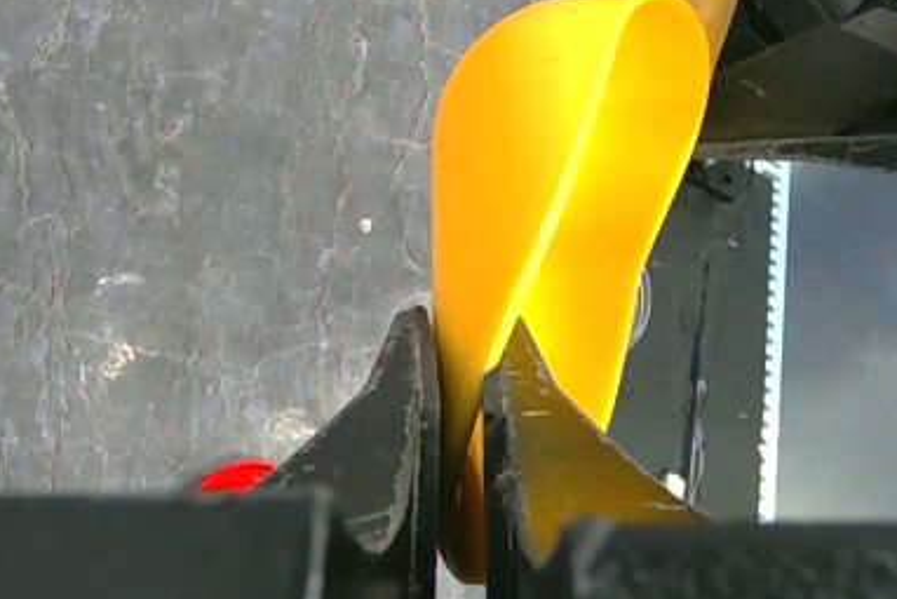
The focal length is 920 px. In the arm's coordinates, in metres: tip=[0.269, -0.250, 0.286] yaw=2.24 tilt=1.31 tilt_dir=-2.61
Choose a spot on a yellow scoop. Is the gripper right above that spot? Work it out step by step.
Yellow scoop: pixel (571, 111)
Where the gripper would land: (165, 490)
Gap right in the picture ≈ 0.006 m
Gap up in the picture ≈ 0.030 m
Picture right, in the arm's axes = (cos(yaw), sin(yaw)) = (cos(2.24), sin(2.24)) = (-0.620, 0.784)
Picture up, in the arm's axes = (-sin(yaw), cos(yaw)) = (-0.784, -0.620)
Move = gap right × picture right + gap up × picture up = 0.006 × (-0.620, 0.784) + 0.030 × (-0.784, -0.620) = (-0.027, -0.014) m
New position = tip + move = (0.269, -0.250) + (-0.027, -0.014) = (0.242, -0.264) m
Length of the move = √((-0.027)² + (-0.014)²) = 0.030 m
Lined up (within 0.02 m)? 0.030 ≥ 0.02, so no
